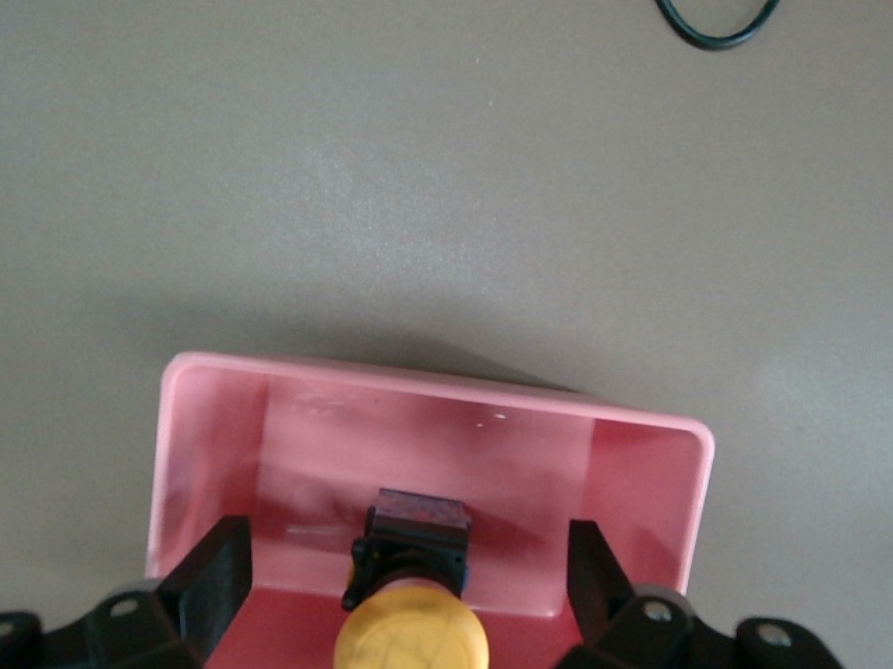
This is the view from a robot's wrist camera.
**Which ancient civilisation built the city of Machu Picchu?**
Machu Picchu was built by the Inca civilisation.

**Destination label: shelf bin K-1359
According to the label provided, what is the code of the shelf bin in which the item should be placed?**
The item should be placed in shelf bin K-1359.

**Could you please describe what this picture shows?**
The picture shows an open black gripper over a pink rectangular container holding a black object and a round yellow item, all on a plain grey surface.

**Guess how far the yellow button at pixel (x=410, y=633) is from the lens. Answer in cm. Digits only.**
12.9

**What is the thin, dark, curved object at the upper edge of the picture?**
It appears to be part of a dark cable or ring, only partly in view.

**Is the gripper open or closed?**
The gripper is open.

